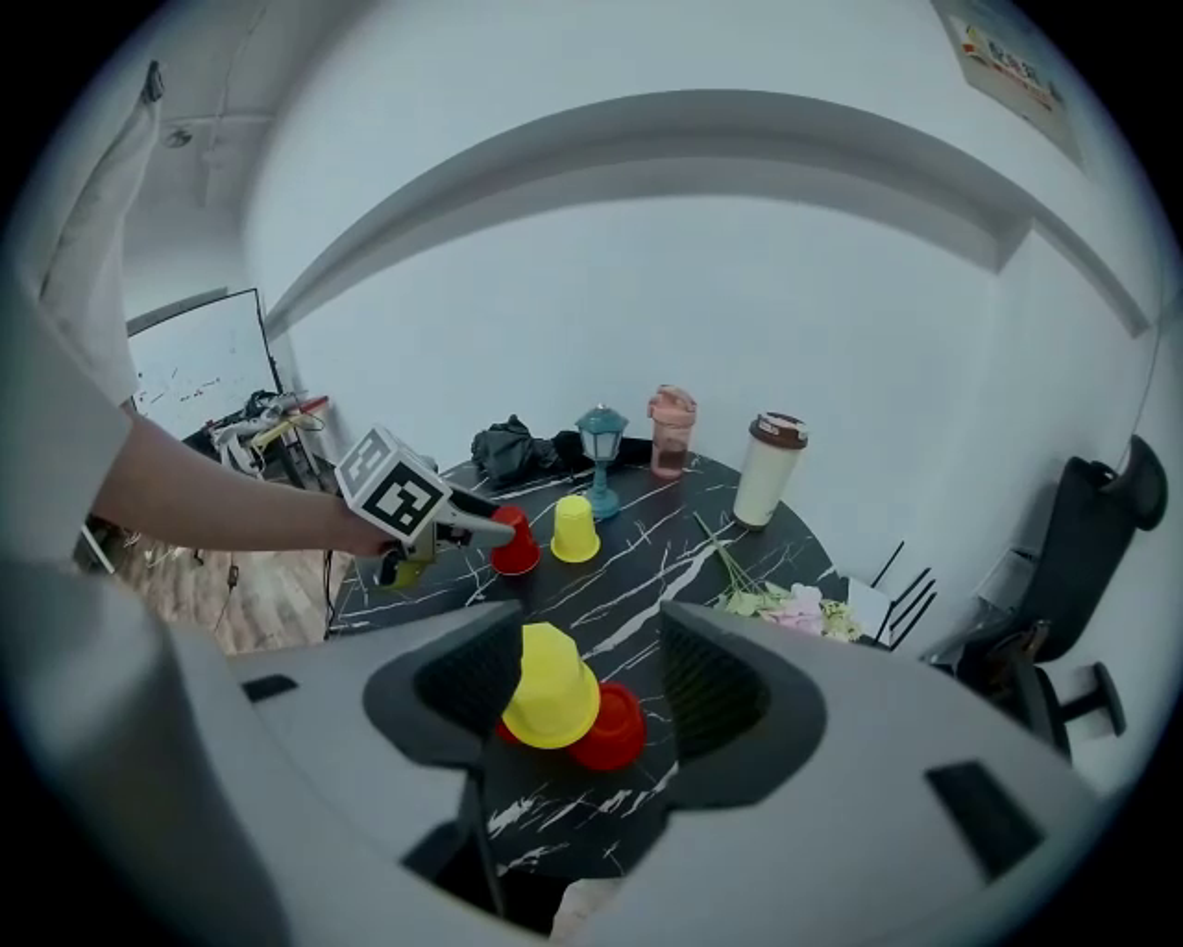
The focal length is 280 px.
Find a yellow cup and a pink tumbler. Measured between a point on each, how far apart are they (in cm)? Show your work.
Yellow cup: pixel (577, 541), depth: about 38.3 cm
Pink tumbler: pixel (671, 409), depth: about 52.4 cm
Offset in the image plane: about 28.0 cm
Depth offset = 52.4 - 38.3 = 14.1 cm
Total distance = sqrt(offset in the image plane^2 + depth offset^2) = sqrt(28.0^2 + 14.1^2) = 31.3 cm
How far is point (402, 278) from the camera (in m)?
0.822
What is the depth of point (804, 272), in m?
0.424
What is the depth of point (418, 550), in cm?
24.4
